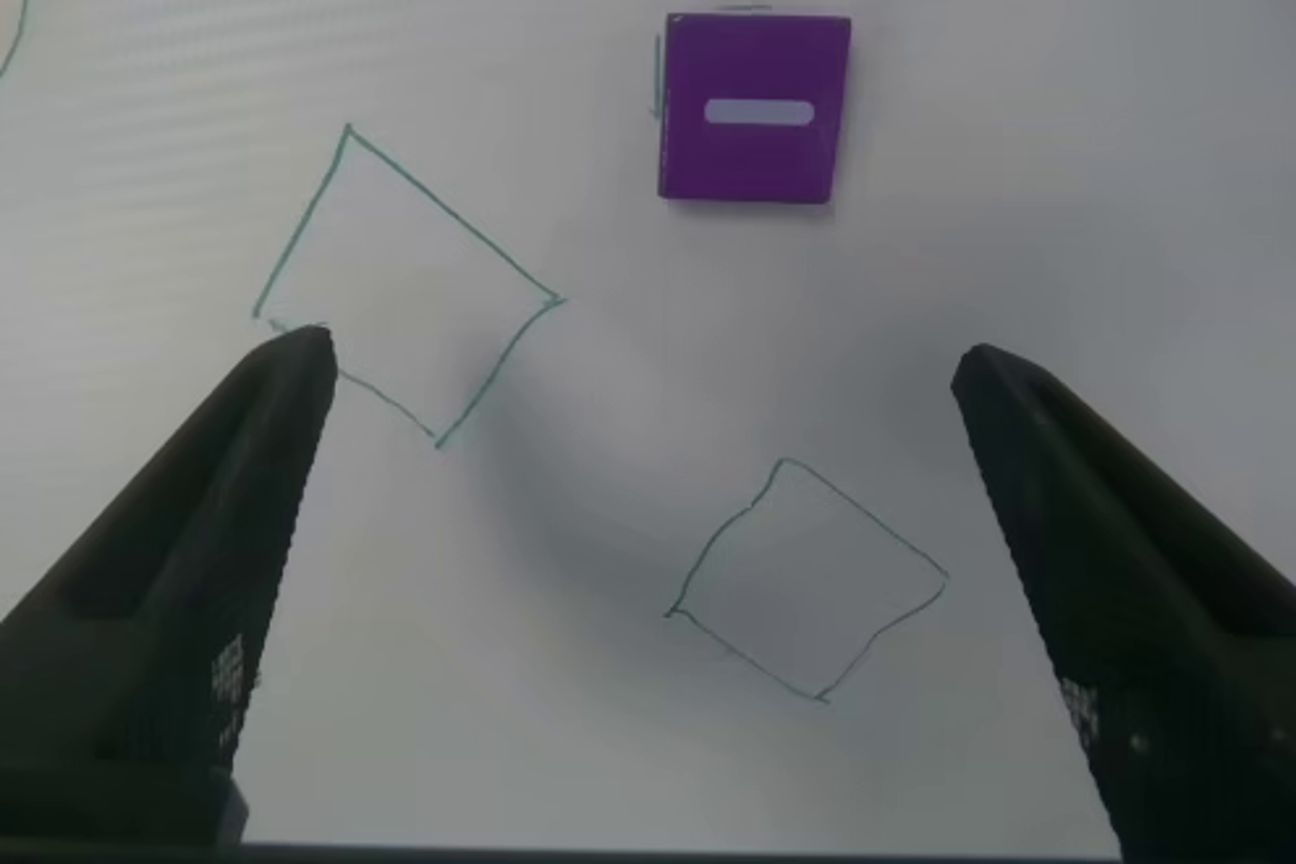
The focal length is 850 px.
Please work out how wide the purple block at (755, 66) is.
=> 0.029 m, roughly.
In this image, which is closer: the purple block at (755, 66) or the pen-drawn square at (388, 273)?
=> The purple block, it seems.
